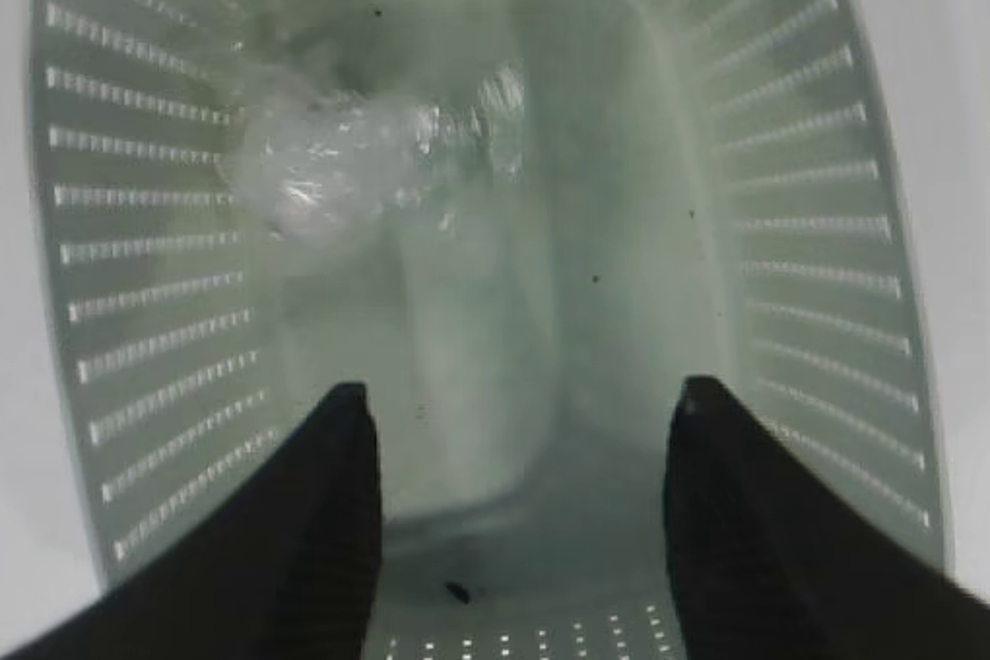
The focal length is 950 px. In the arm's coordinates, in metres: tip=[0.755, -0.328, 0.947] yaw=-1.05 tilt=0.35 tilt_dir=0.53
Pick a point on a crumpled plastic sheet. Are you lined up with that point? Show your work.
Crumpled plastic sheet: pixel (360, 158)
Where the gripper would land: (509, 262)
Offset right in the image ≈ -0.041 m
Offset up in the image ≈ 0.029 m
Image right, in the arm's axes = (cos(yaw), sin(yaw)) = (cos(-1.05), sin(-1.05)) = (0.498, -0.867)
Image up, in the arm's axes = (-sin(yaw), cos(yaw)) = (0.867, 0.498)
Move = offset right × image right + offset up × image up = -0.041 × (0.498, -0.867) + 0.029 × (0.867, 0.498) = (0.005, 0.050) m
Target = tip + move = (0.755, -0.328) + (0.005, 0.050) = (0.760, -0.278) m
Length of the move = √(0.005² + 0.050²) = 0.050 m
Lined up (within 0.02 m)? 0.050 ≥ 0.02, so no
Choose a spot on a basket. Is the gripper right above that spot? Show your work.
Basket: pixel (816, 148)
Where the gripper would land: (509, 262)
Offset right in the image ≈ 0.068 m
Offset up in the image ≈ 0.032 m
Image right, in the arm's axes = (cos(yaw), sin(yaw)) = (cos(-1.05), sin(-1.05)) = (0.498, -0.867)
Image up, in the arm's axes = (-sin(yaw), cos(yaw)) = (0.867, 0.498)
Move = offset right × image right + offset up × image up = 0.068 × (0.498, -0.867) + 0.032 × (0.867, 0.498) = (0.062, -0.043) m
Target = tip + move = (0.755, -0.328) + (0.062, -0.043) = (0.817, -0.371) m
Length of the move = √(0.062² + (-0.043)²) = 0.075 m
Lined up (within 0.02 m)? 0.075 ≥ 0.02, so no
